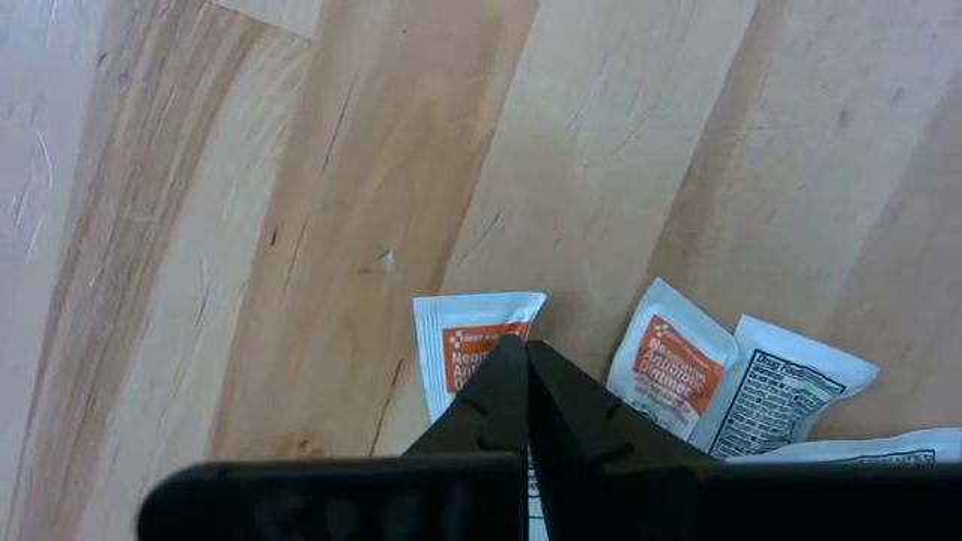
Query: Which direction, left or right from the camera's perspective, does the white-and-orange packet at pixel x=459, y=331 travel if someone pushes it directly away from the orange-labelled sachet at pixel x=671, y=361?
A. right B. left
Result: B. left
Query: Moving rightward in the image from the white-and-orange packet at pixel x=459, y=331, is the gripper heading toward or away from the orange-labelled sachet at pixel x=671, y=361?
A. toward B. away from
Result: A. toward
